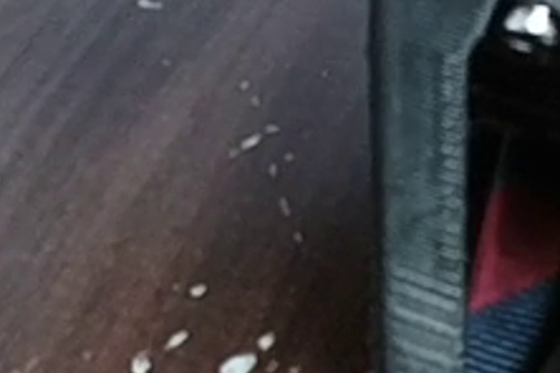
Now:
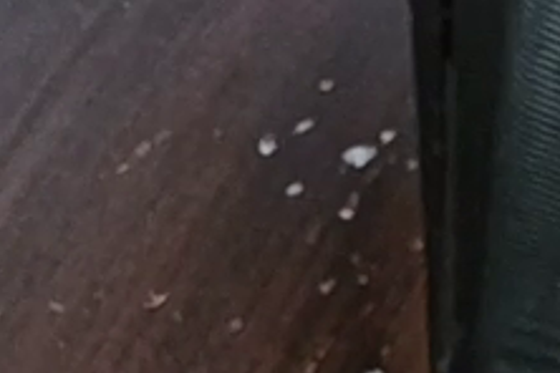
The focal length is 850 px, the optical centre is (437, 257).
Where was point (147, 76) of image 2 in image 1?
[12, 297]
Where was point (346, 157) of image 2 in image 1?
[224, 371]
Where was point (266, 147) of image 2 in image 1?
[139, 367]
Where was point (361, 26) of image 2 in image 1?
[231, 219]
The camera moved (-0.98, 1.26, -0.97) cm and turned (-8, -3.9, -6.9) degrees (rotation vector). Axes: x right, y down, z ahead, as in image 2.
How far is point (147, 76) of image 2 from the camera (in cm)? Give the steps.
Same point in image 1: (12, 297)
Lens distortion: too large to triangulate
Depth by eye ≈ 14.5 cm
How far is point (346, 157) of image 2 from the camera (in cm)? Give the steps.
Same point in image 1: (224, 371)
Lens distortion: too large to triangulate
Depth by eye ≈ 13.9 cm
